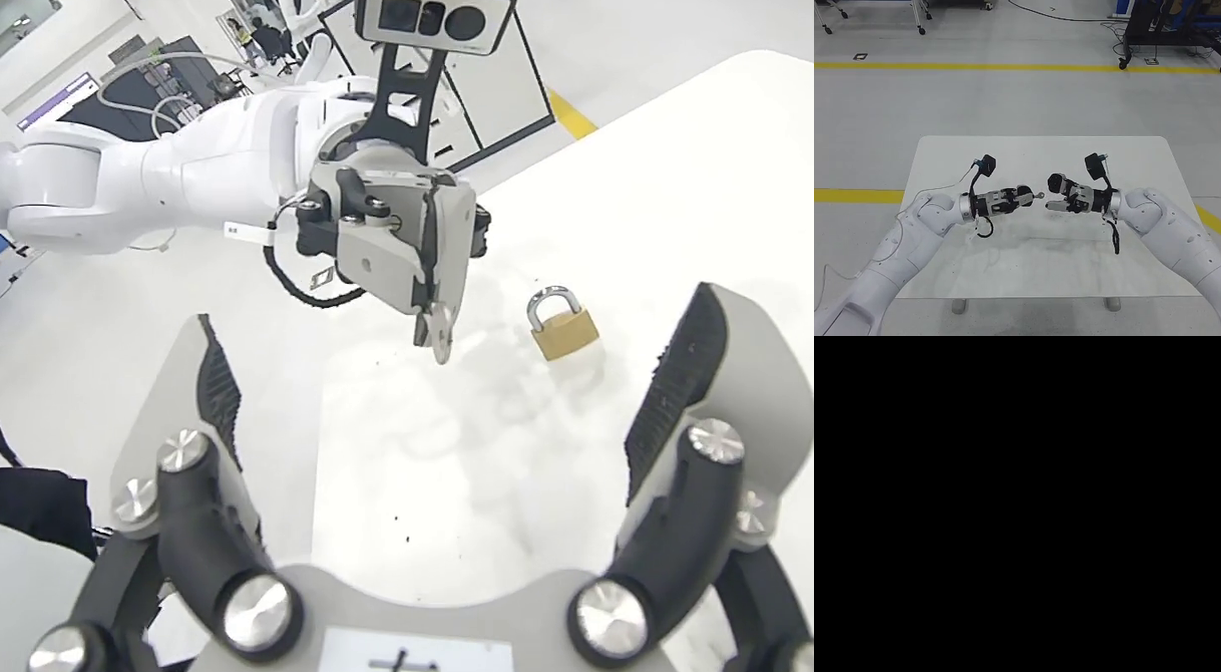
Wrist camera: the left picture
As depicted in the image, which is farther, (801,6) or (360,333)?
(801,6)

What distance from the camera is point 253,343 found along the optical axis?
7.440 feet

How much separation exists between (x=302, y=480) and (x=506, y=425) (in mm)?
1301

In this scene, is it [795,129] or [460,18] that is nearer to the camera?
[460,18]

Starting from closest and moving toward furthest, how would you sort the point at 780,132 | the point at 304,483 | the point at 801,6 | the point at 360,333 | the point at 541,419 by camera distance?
1. the point at 541,419
2. the point at 780,132
3. the point at 360,333
4. the point at 304,483
5. the point at 801,6

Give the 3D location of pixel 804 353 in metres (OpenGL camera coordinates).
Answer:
(0.238, -0.011, -0.275)

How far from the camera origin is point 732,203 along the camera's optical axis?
37.5cm

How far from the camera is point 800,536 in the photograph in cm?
22.4

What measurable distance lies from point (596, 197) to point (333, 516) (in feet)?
1.289

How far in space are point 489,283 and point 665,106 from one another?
29.8cm

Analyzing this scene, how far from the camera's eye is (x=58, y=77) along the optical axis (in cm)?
515.4

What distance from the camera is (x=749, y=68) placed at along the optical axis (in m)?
0.472

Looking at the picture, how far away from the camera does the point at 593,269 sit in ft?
1.357

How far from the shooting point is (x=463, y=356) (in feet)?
1.420

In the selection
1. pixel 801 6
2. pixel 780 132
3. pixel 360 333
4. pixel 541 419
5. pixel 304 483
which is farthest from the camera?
pixel 801 6

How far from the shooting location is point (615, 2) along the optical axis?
304.1 centimetres

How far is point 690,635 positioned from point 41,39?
23.839 ft

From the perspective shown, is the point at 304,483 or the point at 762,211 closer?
the point at 762,211

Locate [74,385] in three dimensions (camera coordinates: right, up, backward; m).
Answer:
(-2.038, -0.296, -2.940)

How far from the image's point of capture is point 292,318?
7.317ft

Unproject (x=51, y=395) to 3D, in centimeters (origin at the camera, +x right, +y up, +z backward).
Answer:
(-227.9, -37.5, -305.5)

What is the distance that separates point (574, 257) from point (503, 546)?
26.1 cm

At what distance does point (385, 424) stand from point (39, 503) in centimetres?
107.1
